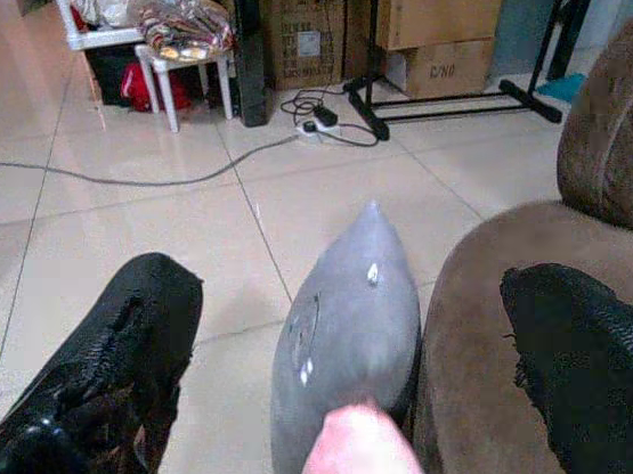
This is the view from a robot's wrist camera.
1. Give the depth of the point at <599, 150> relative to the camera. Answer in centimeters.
49.9 cm
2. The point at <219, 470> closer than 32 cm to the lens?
nope
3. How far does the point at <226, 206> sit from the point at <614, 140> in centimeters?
93.3 cm
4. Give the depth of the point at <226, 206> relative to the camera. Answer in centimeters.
123.6 cm
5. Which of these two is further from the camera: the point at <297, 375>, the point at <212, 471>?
the point at <212, 471>
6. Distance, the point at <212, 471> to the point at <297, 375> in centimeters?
36.4 cm
